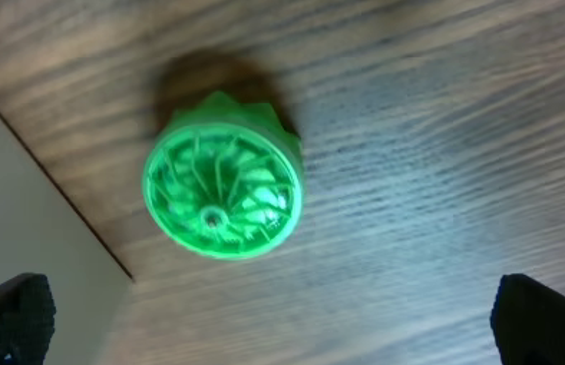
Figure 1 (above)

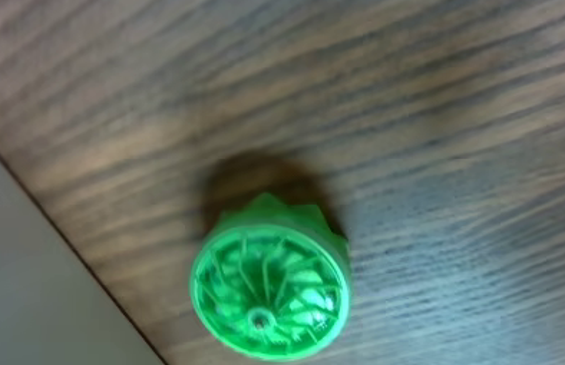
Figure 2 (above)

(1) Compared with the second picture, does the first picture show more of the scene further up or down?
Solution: down
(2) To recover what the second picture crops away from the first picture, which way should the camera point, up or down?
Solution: down
